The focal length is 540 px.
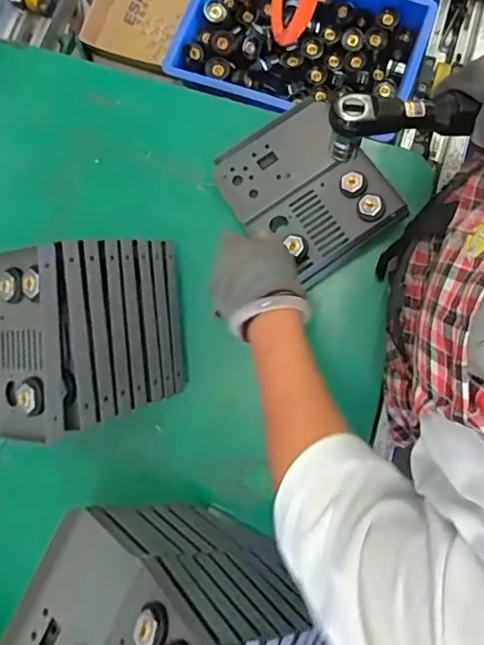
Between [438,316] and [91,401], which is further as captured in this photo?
[91,401]

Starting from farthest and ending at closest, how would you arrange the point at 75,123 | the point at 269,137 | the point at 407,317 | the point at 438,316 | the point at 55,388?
1. the point at 75,123
2. the point at 269,137
3. the point at 55,388
4. the point at 407,317
5. the point at 438,316

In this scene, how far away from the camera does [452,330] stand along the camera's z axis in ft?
0.954

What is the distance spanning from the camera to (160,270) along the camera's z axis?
57.2cm

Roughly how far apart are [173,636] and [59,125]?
52.6 cm

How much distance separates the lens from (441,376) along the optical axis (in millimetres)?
306

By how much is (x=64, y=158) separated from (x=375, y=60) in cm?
40.9

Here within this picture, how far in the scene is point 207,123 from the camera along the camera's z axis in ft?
2.050

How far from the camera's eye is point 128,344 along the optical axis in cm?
53.4

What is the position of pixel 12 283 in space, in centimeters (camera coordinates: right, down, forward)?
(-19.5, -4.2, 49.9)

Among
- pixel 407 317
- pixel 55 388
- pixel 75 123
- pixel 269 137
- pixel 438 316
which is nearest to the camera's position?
pixel 438 316

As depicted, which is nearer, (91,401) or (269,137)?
(91,401)

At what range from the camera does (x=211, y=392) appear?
0.643 meters

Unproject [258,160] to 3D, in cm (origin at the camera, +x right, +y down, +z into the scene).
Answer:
(1.8, -18.7, 59.1)

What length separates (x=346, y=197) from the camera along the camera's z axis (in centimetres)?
55.7

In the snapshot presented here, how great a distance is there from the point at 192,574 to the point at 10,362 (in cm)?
23.1

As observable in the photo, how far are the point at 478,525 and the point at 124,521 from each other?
329 millimetres

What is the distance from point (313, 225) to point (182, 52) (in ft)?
0.943

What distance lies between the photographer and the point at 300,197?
58.0cm

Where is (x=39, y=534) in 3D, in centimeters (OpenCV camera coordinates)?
(-21.8, 21.9, 71.1)

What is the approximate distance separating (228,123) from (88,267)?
0.254 m

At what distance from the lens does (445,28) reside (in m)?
0.653

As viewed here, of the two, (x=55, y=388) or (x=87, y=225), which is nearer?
(x=55, y=388)
